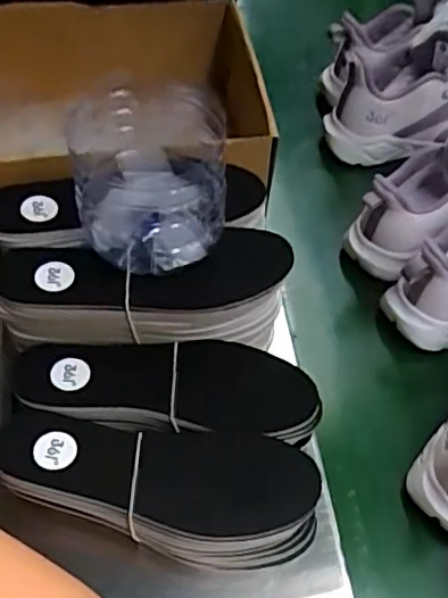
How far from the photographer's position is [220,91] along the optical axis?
73.0 centimetres

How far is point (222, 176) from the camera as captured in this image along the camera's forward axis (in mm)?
488

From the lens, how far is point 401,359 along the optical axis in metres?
0.61

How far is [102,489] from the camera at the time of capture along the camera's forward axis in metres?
0.42

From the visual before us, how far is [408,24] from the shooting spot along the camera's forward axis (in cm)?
78.5

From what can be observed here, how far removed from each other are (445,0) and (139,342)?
0.51 metres

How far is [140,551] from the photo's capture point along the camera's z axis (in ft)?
1.48

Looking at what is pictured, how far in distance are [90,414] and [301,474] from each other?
14.9 cm

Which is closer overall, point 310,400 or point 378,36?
point 310,400

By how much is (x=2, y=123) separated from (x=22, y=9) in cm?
10.3

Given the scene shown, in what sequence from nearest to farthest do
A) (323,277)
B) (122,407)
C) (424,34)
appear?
(122,407), (323,277), (424,34)

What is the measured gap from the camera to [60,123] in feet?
2.28

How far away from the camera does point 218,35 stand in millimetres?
677

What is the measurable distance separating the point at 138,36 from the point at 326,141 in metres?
0.21

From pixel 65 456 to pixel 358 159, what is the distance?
46.4 cm

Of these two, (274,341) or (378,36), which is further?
(378,36)

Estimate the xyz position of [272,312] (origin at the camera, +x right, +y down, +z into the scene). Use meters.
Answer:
(0.037, 0.011, 0.517)

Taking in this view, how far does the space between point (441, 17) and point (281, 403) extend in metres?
0.49

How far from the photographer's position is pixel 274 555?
1.415 feet

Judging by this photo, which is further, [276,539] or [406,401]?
[406,401]

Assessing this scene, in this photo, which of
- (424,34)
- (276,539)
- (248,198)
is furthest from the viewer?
(424,34)

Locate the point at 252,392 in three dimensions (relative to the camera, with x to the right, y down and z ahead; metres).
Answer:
(0.020, 0.066, 0.468)

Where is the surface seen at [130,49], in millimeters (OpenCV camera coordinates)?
(-89, -235, 689)
